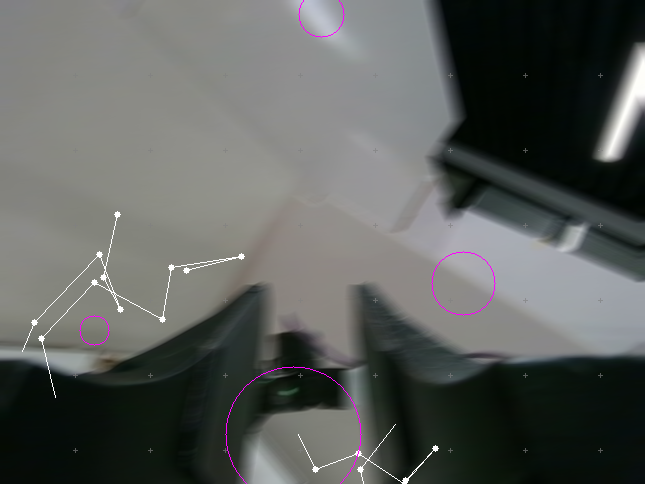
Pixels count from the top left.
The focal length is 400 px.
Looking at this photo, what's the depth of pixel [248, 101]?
Approx. 816 mm
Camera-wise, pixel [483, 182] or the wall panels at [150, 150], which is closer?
The wall panels at [150, 150]
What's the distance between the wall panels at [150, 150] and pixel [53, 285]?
Approx. 293 mm
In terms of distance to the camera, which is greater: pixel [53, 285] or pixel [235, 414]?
Pixel [53, 285]
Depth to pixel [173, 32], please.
Approx. 641 mm
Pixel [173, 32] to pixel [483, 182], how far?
Approx. 4027 mm
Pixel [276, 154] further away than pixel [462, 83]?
No
